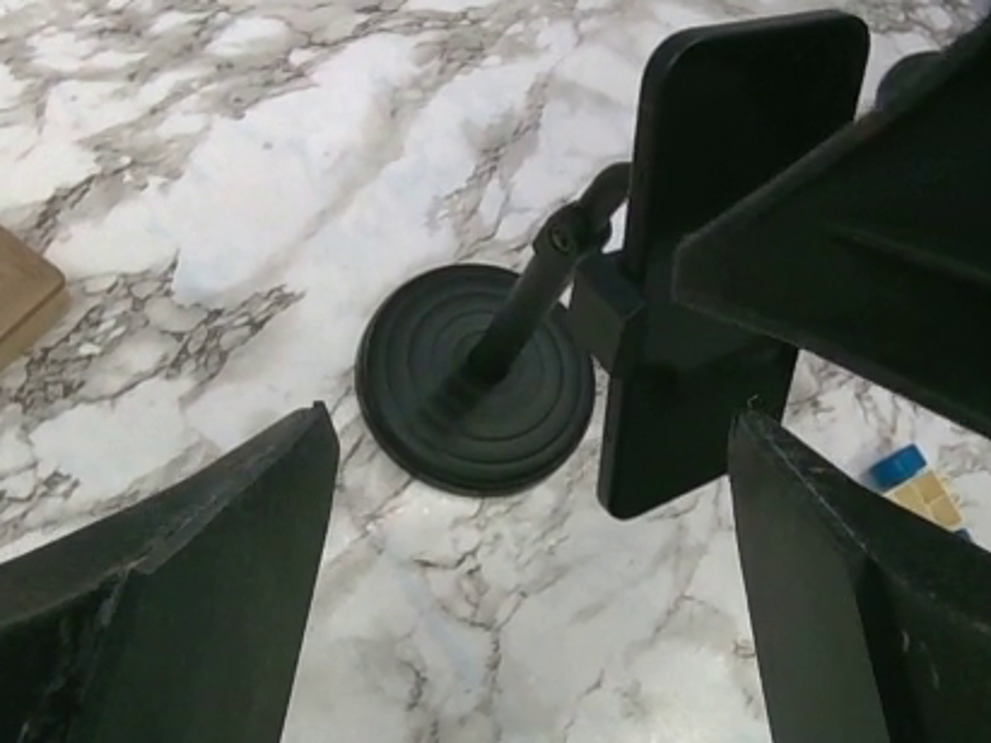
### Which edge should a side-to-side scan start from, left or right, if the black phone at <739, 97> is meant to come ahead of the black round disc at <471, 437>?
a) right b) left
a) right

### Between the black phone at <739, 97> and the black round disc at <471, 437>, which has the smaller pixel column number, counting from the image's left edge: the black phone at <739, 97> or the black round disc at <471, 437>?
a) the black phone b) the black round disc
b) the black round disc

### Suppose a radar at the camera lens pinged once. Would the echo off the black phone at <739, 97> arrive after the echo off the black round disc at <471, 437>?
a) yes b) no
b) no

